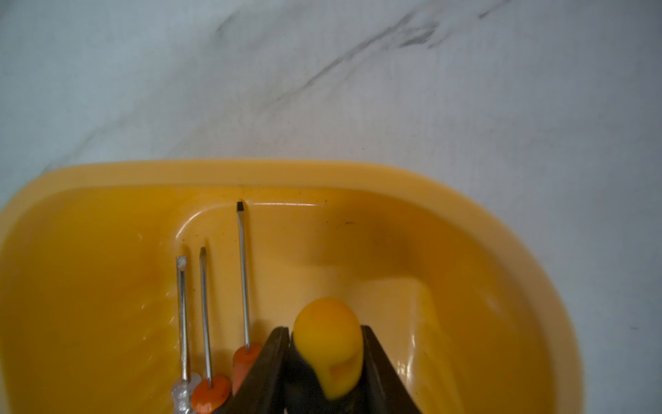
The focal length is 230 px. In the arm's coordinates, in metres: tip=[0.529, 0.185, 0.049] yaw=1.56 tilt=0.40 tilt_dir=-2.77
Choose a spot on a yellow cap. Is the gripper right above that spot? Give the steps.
Yellow cap: at (327, 337)
Where the gripper would land: (324, 339)
Error right in the image ≈ 0.004 m
Error up in the image ≈ 0.016 m
Image right, in the arm's axes = (cos(yaw), sin(yaw)) = (cos(1.56), sin(1.56)) = (0.011, 1.000)
Image up, in the arm's axes = (-sin(yaw), cos(yaw)) = (-1.000, 0.011)
Move = error right × image right + error up × image up = 0.004 × (0.011, 1.000) + 0.016 × (-1.000, 0.011) = (-0.016, 0.004) m
Goal = tip + move = (0.529, 0.185) + (-0.016, 0.004) = (0.513, 0.189) m
Distance to move = √((-0.016)² + 0.004²) = 0.016 m
Lined up (within 0.02 m)? 0.016 < 0.02, so yes
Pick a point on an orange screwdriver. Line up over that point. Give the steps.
Orange screwdriver: at (210, 395)
Where the gripper would land: (324, 339)
Error right in the image ≈ -0.063 m
Error up in the image ≈ -0.047 m
Image right, in the arm's axes = (cos(yaw), sin(yaw)) = (cos(1.56), sin(1.56)) = (0.011, 1.000)
Image up, in the arm's axes = (-sin(yaw), cos(yaw)) = (-1.000, 0.011)
Move = error right × image right + error up × image up = -0.063 × (0.011, 1.000) + (-0.047) × (-1.000, 0.011) = (0.046, -0.064) m
Goal = tip + move = (0.529, 0.185) + (0.046, -0.064) = (0.575, 0.121) m
Distance to move = √(0.046² + (-0.064)²) = 0.079 m
Lined up before the move (within 0.02 m)? 0.079 ≥ 0.02, so no
